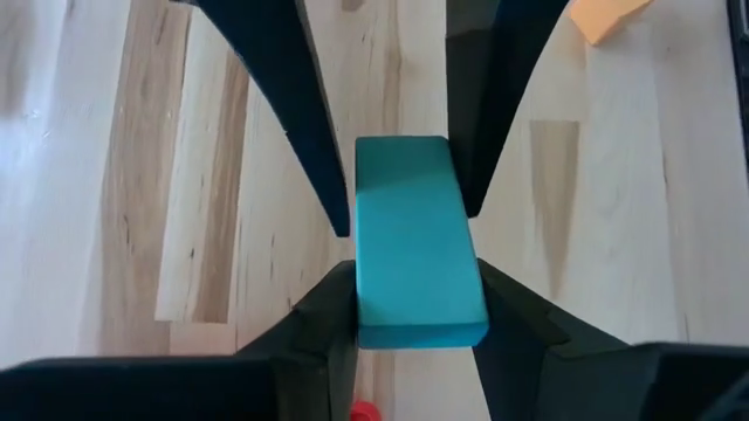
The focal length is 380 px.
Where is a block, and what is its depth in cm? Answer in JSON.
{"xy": [423, 305], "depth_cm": 7.8}
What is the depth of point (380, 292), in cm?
8.0
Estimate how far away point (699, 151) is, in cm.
23.5
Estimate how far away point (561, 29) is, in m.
0.249
